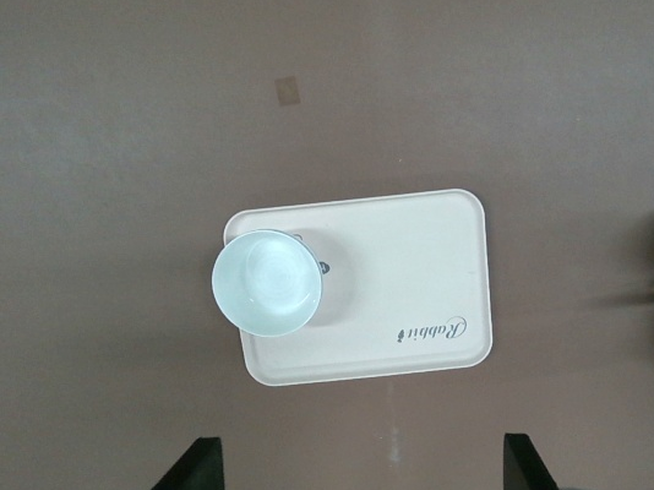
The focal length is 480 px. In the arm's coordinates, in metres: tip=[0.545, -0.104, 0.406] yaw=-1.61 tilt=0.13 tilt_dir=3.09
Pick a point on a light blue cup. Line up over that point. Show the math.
Light blue cup: at (265, 272)
Spot straight below the gripper: (387, 242)
Offset right in the picture ≈ -0.142 m
Offset up in the picture ≈ -0.029 m
Picture right, in the arm's axes = (cos(yaw), sin(yaw)) = (cos(-1.61), sin(-1.61)) = (-0.039, -0.999)
Picture up, in the arm's axes = (-sin(yaw), cos(yaw)) = (0.999, -0.039)
Move = offset right · picture right + offset up · picture up = -0.142 · (-0.039, -0.999) + (-0.029) · (0.999, -0.039) = (-0.023, 0.143) m
New position = tip + move = (0.545, -0.104) + (-0.023, 0.143) = (0.522, 0.039) m
Length of the move = √((-0.023)² + 0.143²) = 0.145 m
Lined up to begin with (within 0.02 m)? 0.145 ≥ 0.02, so no
